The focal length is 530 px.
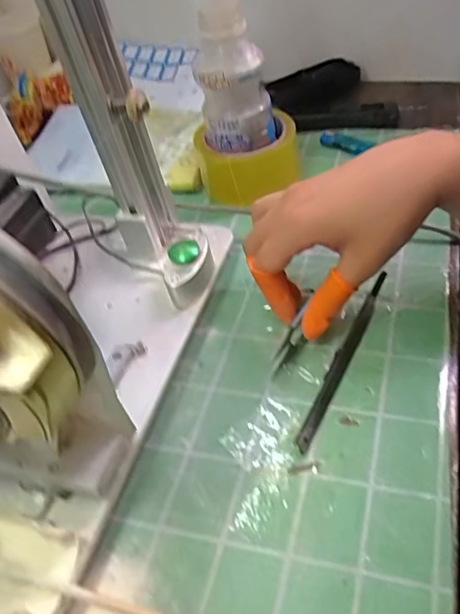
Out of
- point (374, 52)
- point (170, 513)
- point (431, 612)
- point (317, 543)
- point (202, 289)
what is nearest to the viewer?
point (431, 612)

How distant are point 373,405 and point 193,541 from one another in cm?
13.9

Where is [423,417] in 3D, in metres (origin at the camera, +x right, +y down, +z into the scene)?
(0.123, 0.070, 0.323)

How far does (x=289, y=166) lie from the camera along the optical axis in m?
0.499

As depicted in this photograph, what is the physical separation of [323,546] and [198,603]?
0.072 meters

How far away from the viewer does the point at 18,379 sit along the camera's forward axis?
0.651ft

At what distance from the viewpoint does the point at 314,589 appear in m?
0.270

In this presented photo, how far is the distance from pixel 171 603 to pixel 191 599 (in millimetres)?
11

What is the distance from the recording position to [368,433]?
0.324 metres

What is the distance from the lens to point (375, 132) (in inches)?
21.55

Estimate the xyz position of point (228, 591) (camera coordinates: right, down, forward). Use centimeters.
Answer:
(0.0, 15.1, 28.0)

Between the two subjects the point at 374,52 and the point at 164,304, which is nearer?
the point at 164,304

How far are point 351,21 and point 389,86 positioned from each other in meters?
0.111

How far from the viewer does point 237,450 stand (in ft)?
1.087

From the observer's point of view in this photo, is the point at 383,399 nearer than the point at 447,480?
No

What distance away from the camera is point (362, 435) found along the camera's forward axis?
0.323 metres

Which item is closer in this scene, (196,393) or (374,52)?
(196,393)

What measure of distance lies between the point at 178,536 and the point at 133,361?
0.120 metres

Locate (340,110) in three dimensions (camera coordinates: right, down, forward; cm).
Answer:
(12.4, -21.7, 57.4)

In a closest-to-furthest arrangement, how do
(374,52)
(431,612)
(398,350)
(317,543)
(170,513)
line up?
(431,612) < (317,543) < (170,513) < (398,350) < (374,52)

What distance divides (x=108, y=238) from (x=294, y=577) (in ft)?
1.031

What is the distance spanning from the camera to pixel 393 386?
34.0cm

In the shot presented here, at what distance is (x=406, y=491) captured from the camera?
0.960ft
